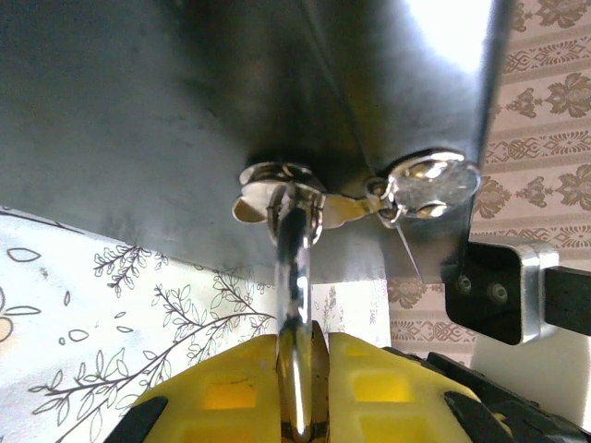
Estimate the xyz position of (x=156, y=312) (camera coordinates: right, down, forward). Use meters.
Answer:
(-0.045, 0.028, 0.112)

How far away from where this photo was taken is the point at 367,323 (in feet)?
1.338

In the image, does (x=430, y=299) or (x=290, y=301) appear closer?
(x=290, y=301)

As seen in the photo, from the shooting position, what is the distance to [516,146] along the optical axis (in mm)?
558

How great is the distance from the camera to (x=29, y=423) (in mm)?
76

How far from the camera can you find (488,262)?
0.488 feet

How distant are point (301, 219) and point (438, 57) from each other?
0.035 m

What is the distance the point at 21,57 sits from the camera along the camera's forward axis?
0.043 meters

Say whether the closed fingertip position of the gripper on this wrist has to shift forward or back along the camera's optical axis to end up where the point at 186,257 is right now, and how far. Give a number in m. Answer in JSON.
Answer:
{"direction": "forward", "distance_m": 0.026}

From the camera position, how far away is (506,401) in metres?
0.141

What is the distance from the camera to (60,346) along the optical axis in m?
0.083

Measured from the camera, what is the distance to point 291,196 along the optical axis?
7.0 centimetres

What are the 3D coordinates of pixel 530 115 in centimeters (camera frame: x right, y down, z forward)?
(36.1, -16.5, 55.4)

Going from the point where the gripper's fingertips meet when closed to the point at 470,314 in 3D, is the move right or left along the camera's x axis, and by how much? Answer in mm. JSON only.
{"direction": "right", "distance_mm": 76}

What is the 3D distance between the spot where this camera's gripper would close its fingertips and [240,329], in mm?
69

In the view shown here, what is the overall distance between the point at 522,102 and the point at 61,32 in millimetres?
663

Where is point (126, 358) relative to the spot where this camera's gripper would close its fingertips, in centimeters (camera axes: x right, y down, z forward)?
(-5.0, 0.4, 0.6)

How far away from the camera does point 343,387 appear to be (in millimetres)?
65

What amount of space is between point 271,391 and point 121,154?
0.050 meters

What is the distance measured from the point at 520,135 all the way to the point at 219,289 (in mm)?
583

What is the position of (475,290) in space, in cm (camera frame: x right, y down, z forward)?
(7.8, 3.0, 15.7)

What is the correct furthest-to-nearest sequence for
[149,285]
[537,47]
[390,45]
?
[537,47] → [149,285] → [390,45]

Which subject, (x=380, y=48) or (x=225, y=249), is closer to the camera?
(x=380, y=48)

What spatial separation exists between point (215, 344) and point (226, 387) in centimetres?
7.3

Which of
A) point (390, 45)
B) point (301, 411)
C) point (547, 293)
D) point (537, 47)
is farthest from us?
point (537, 47)

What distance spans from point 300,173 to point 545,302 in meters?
0.124

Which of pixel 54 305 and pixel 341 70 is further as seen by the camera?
pixel 54 305
